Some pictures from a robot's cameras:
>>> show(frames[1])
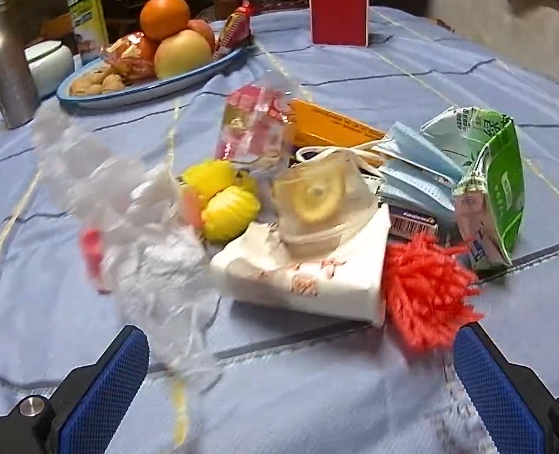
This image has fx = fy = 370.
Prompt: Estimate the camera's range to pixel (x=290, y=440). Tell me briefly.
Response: It's about 0.143 metres away.

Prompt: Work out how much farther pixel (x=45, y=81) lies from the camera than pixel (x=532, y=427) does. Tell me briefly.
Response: Approximately 0.455 metres.

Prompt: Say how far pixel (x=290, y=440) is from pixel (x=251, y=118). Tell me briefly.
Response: Around 0.179 metres, point to point.

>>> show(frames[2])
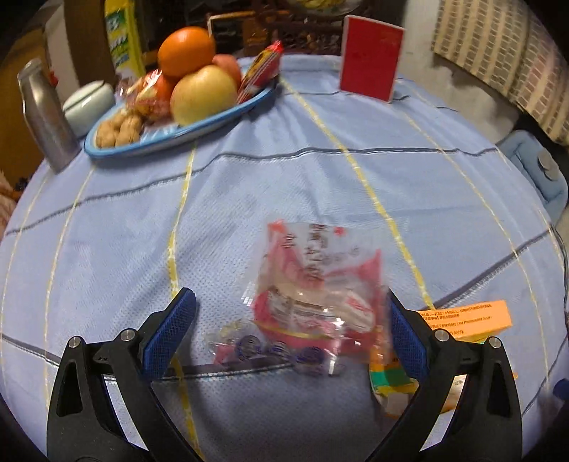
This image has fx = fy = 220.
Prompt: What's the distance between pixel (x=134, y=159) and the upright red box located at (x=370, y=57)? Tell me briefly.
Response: Just about 0.363 metres.

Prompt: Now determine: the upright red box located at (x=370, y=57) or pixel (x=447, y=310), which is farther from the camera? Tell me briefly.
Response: The upright red box located at (x=370, y=57) sits farther back.

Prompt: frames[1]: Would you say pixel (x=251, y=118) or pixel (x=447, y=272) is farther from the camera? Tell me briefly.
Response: Pixel (x=251, y=118), by depth.

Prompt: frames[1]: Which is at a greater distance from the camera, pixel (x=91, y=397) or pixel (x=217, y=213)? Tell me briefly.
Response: I think pixel (x=217, y=213).

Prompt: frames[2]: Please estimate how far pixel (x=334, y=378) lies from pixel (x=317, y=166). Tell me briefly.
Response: approx 0.162 metres

